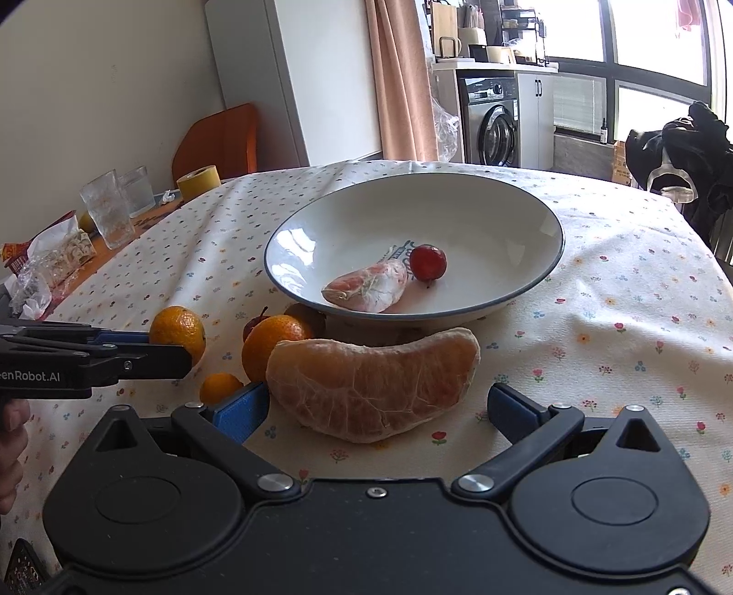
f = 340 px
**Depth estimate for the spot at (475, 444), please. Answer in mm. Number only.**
135

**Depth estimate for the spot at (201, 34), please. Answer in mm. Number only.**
937

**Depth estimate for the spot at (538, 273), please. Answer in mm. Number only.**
164

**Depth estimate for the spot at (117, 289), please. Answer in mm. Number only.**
310

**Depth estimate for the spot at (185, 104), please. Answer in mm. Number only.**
1051

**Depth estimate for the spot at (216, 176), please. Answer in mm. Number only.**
540

